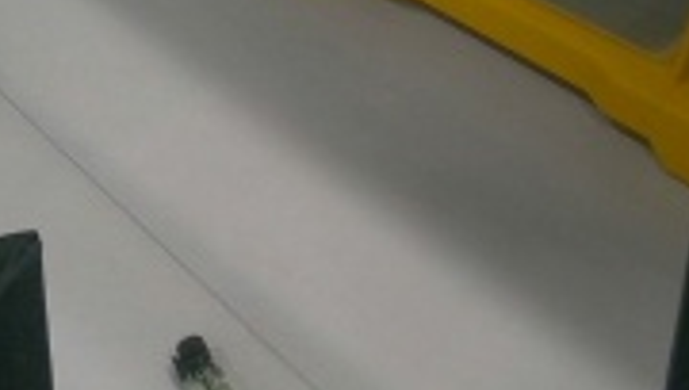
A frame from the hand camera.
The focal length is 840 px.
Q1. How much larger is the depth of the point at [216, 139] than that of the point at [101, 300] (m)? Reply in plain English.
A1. About 0.043 m further away.

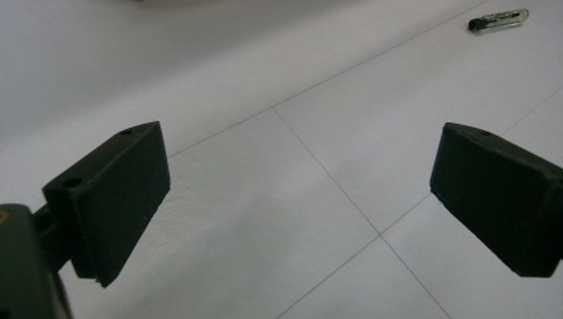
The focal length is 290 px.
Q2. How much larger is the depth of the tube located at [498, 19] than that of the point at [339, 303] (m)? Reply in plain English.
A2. About 0.101 m further away.

